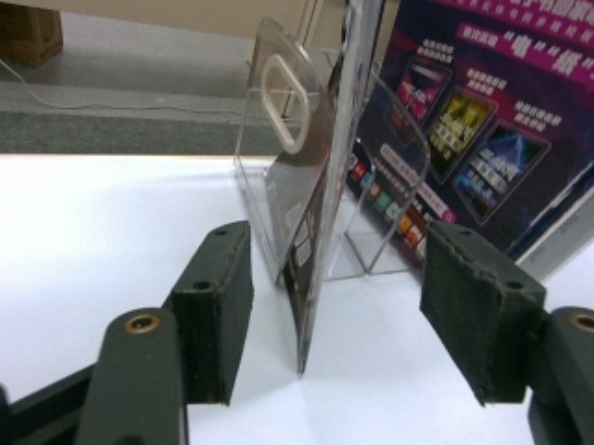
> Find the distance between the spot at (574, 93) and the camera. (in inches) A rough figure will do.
9 in
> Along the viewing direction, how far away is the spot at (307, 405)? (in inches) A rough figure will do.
10 in
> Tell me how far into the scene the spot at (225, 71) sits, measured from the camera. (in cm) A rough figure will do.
200 cm
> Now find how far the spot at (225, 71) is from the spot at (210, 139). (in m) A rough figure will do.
0.62 m
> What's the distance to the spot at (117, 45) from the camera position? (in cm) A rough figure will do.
189 cm
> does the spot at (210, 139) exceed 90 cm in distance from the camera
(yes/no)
Yes
